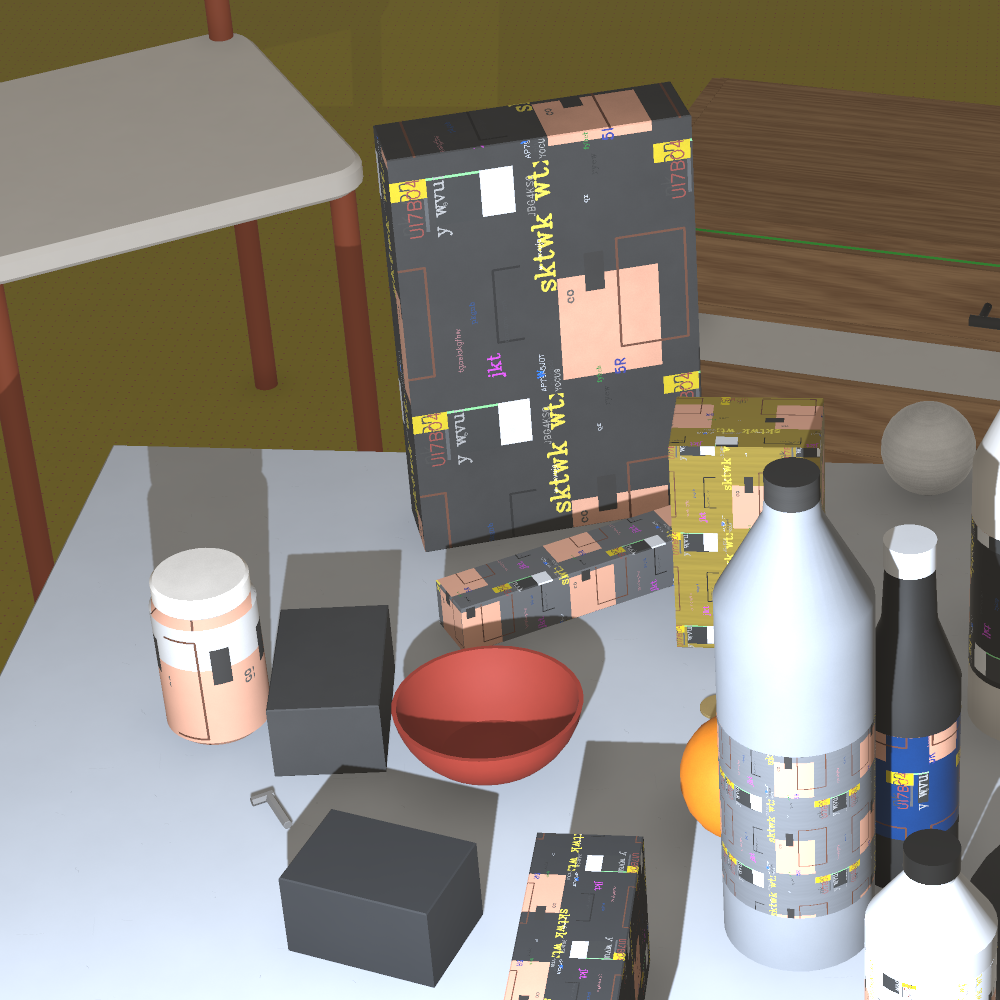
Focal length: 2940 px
Find the real distance, not the image one, between the box at (558, 581) and the jar at (209, 646).
Approx. 0.25 m.
which is deeper the surface at (427, 897) or the box at (558, 581)
The box at (558, 581).
Between the surface at (678, 452) and the ball at (928, 448), how far is it?
Approx. 0.25 m.
is the ball at (928, 448) behind the surface at (391, 441) depth-wise
Return a boolean.
False
What's the z-distance of the jar at (209, 646) from the camera?
Approx. 1.85 m.
So how far is the surface at (430, 524) from the surface at (714, 436)?
Approx. 0.27 m.
